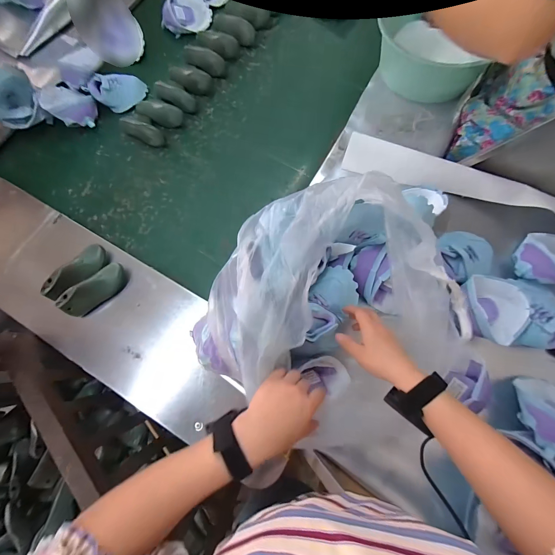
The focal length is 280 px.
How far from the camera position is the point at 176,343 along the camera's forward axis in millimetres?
595

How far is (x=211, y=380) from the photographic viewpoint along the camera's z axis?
562 mm

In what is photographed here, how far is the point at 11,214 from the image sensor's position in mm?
707

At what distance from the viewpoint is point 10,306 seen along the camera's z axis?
666mm

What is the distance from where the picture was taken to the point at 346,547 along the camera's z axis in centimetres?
20.1

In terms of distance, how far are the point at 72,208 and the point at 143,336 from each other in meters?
0.392

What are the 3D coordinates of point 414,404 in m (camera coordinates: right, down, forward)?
(0.163, 0.151, 0.330)

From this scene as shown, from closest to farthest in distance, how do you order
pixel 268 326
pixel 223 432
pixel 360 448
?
1. pixel 223 432
2. pixel 268 326
3. pixel 360 448

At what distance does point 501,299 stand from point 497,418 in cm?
21.9

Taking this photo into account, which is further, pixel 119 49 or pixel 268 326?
pixel 119 49

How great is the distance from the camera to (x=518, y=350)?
21.45 inches

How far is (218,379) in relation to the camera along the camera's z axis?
558mm

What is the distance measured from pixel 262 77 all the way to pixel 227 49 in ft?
0.427

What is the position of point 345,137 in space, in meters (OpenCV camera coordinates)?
(0.169, -0.350, 0.695)

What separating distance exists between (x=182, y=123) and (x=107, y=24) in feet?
1.255

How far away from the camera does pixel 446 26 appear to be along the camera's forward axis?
1.471ft

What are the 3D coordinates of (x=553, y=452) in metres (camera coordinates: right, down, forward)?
(0.422, 0.268, 0.426)

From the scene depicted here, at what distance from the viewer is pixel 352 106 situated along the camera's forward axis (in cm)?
73.3

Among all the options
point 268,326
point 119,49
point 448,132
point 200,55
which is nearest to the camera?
point 268,326

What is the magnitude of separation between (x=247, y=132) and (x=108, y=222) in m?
0.425

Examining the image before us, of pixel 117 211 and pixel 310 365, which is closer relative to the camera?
pixel 310 365

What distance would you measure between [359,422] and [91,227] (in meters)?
0.723

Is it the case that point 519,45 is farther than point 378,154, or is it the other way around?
point 378,154
